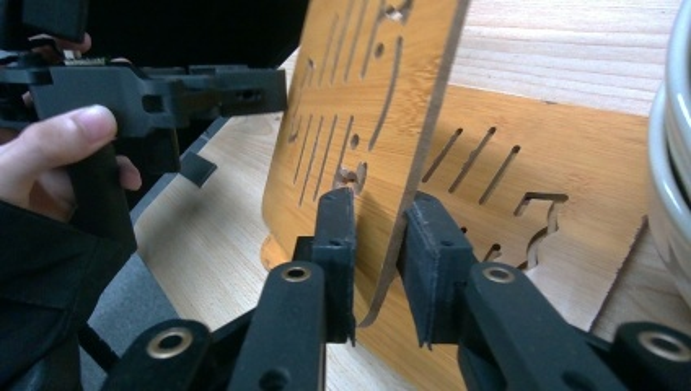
What's nearer the camera in this picture, pixel [136, 307] or pixel [380, 224]?

pixel [380, 224]

Between pixel [165, 241] and pixel [150, 92], what's closest to the camera?

pixel [150, 92]

What's the distance from my viewpoint to pixel [631, 109]?

15.7 cm

